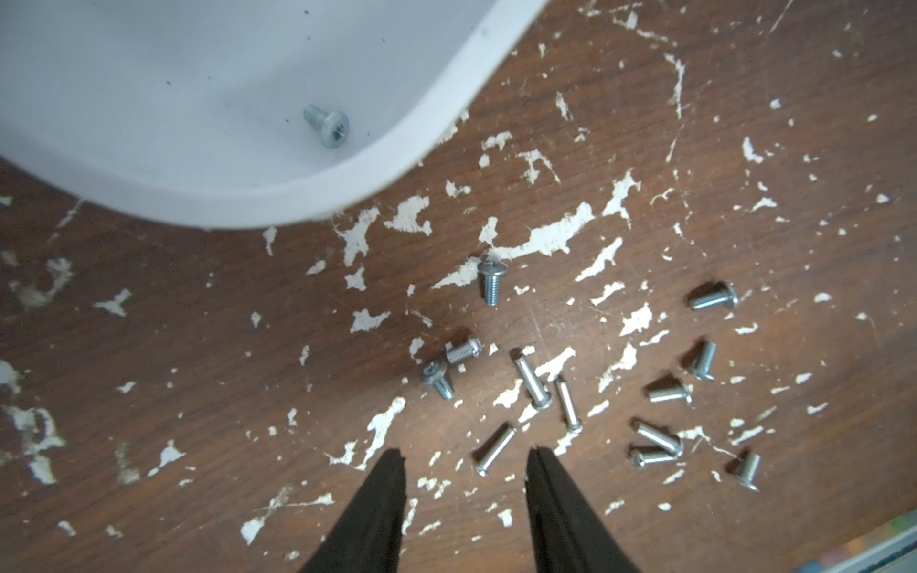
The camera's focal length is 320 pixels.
**I'm the arm. In my wrist camera, how far is the pan-headed screw @ (x=724, y=295) above or below where I'm pointing?**
0.02 meters up

**Is the pan-headed screw @ (x=724, y=295) left or right of the gripper, and by how much?**
0.11 meters to the right

**Question for the scene: gripper goes 0.02 meters ahead in its facing direction — is the pan-headed screw @ (x=724, y=295) still beyond it? (yes/no)**
yes

